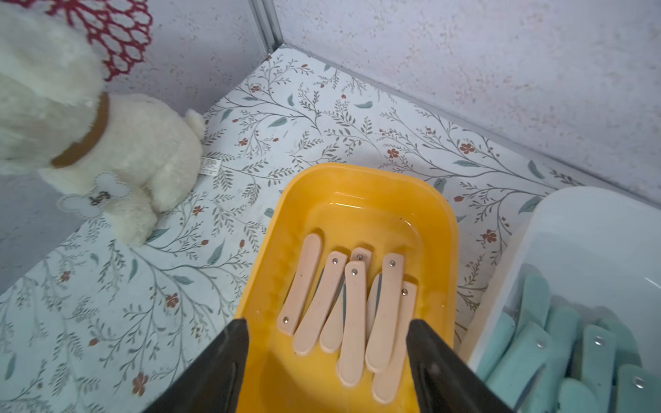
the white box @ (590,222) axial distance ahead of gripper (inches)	4.8
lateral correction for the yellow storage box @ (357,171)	right
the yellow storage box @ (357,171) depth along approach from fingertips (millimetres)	161
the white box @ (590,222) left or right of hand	right
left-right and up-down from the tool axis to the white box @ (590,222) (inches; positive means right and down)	9.5, 0.9
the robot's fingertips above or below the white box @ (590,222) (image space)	below
